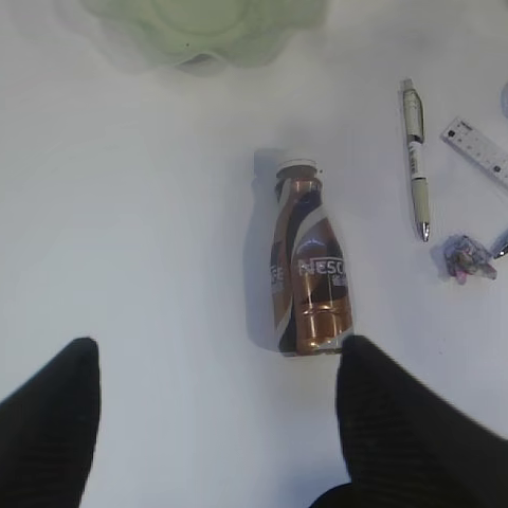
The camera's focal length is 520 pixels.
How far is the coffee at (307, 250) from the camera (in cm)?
40.6
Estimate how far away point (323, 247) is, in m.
0.390
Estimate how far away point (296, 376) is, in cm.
42.2
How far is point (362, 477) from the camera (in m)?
0.104
